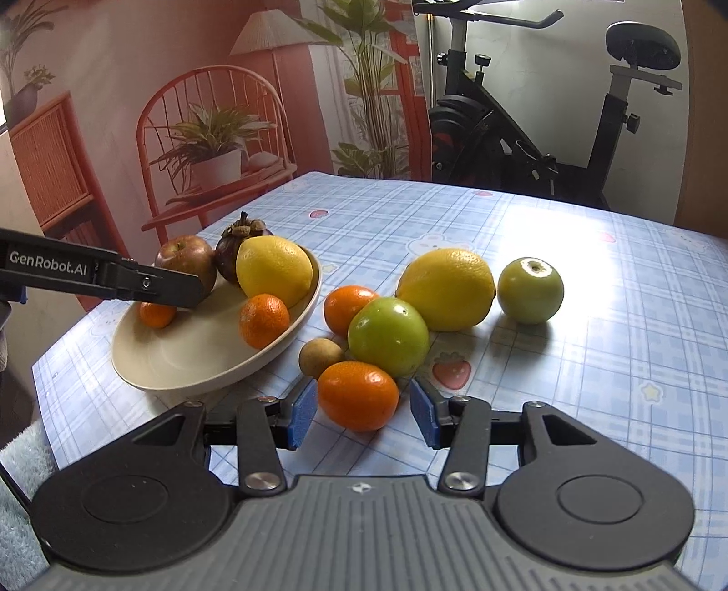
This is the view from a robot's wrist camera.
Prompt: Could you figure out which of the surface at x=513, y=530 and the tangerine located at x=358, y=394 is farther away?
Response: The tangerine located at x=358, y=394.

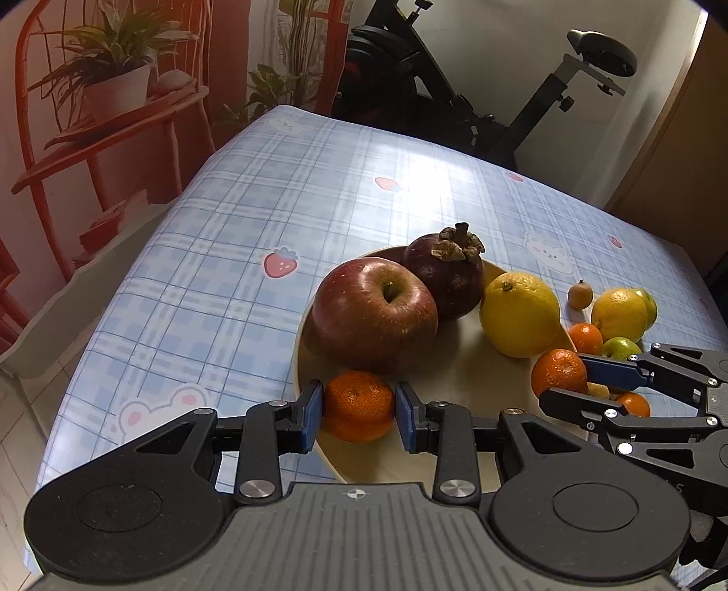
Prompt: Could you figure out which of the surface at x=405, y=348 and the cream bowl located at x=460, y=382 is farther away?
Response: The cream bowl located at x=460, y=382.

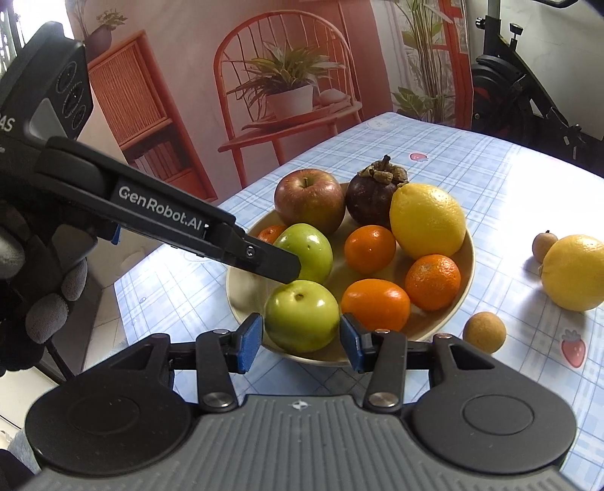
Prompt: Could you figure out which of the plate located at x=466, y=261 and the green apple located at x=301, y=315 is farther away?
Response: The plate.

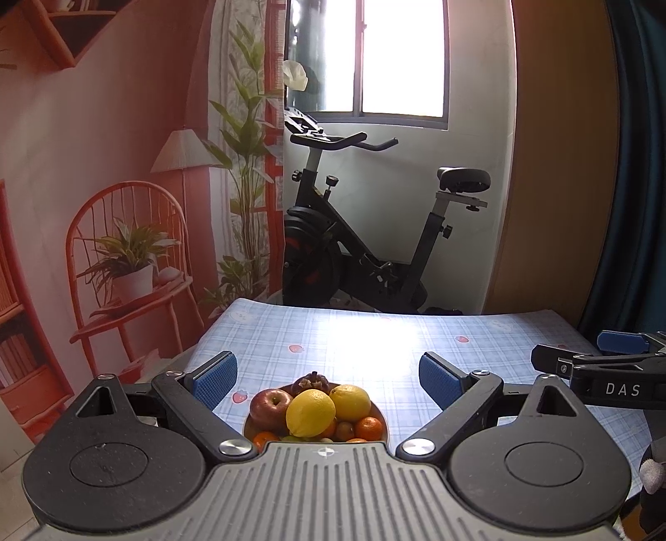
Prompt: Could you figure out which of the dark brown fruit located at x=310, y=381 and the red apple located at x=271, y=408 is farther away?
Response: The dark brown fruit.

